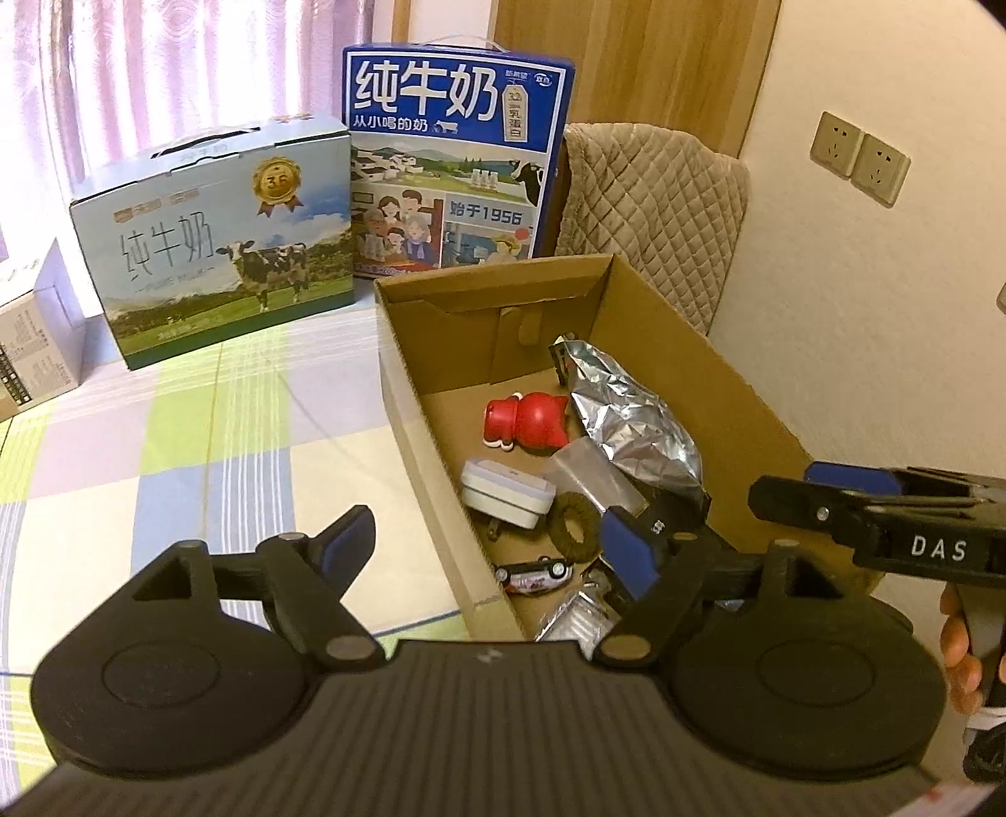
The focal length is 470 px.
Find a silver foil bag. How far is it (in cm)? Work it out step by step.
Position in the image: (634, 427)
Opposite edges: (598, 445), (656, 394)
Size in the image = √((656 - 598)² + (445 - 394)²) = 77 px
True size ≈ 6.1 cm
Distance = focal length · true size / size in the image = 470 · 6.1 / 77 = 37.2 cm
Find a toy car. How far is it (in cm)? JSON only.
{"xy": [546, 574], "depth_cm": 29.0}
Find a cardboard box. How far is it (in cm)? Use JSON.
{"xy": [218, 236], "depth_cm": 36.4}
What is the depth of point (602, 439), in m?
0.362
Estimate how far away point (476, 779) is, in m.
0.037
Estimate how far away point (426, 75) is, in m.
0.364
